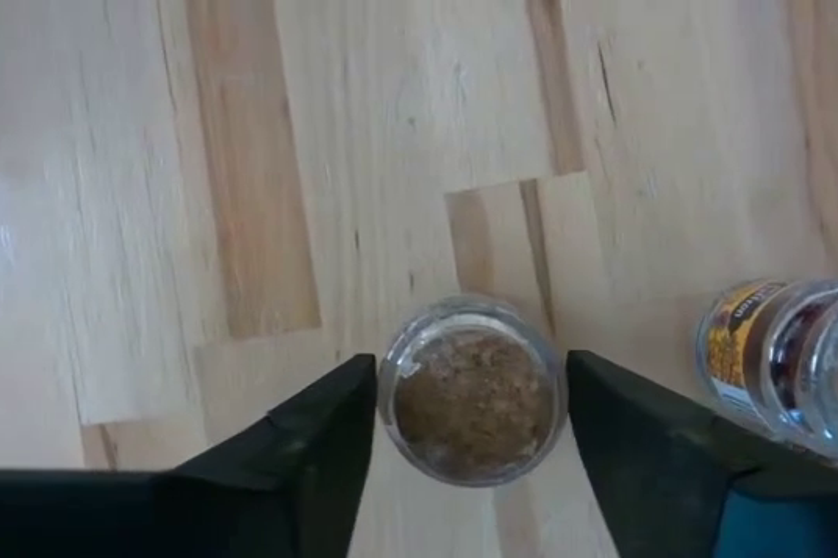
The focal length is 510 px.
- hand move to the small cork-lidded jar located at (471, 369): Right 0.0 in, up 0.2 in, back 0.2 in.
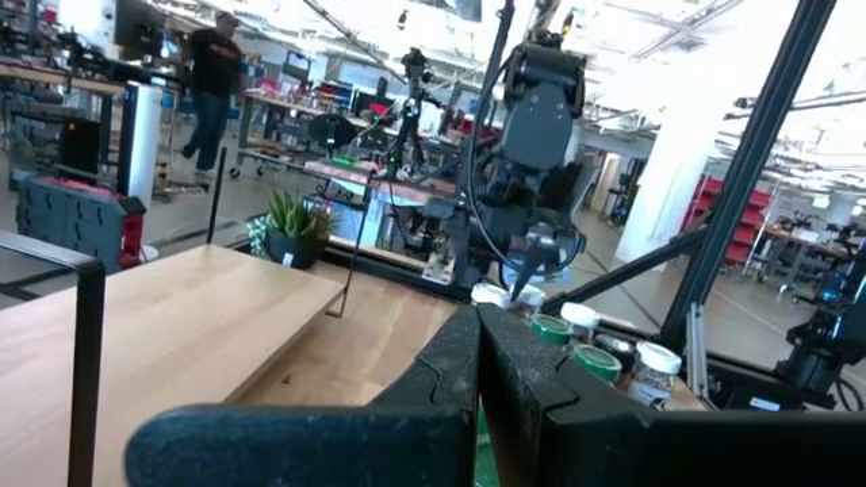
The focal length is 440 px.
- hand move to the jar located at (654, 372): Right 8.2 in, down 8.3 in, forward 10.6 in.
